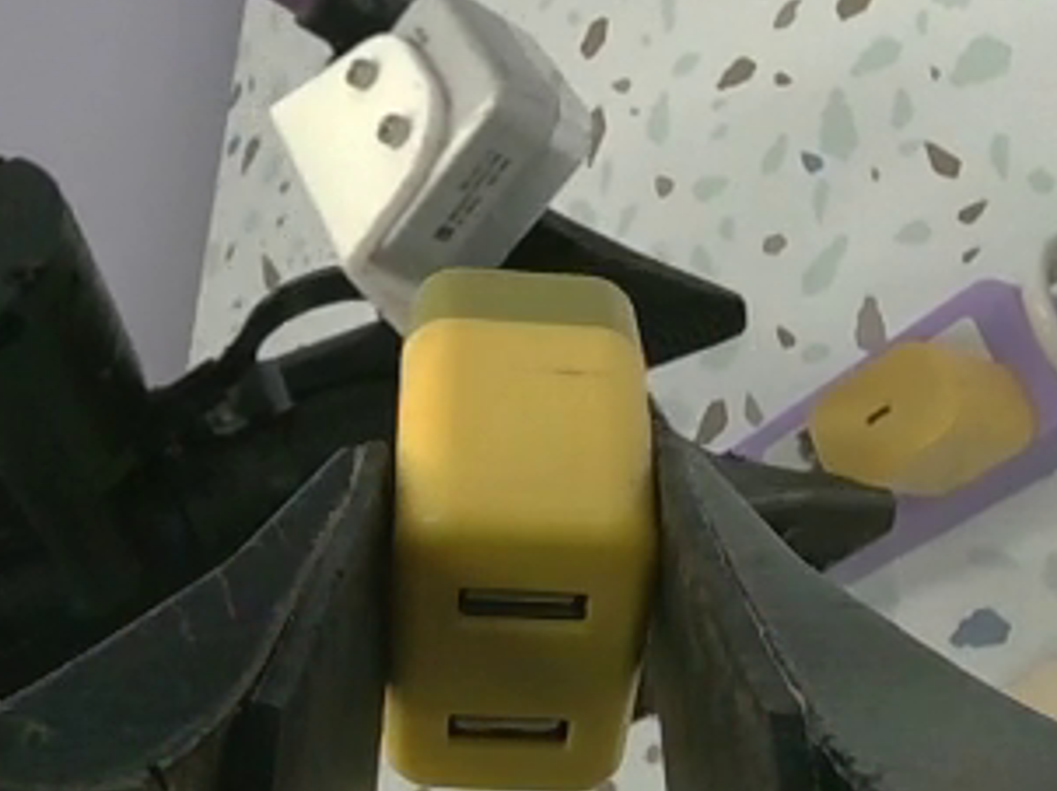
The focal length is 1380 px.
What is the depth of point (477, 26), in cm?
24.1
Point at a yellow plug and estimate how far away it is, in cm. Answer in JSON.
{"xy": [509, 575], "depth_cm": 13.3}
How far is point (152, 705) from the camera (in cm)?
7.9
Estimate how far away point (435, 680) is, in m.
0.140
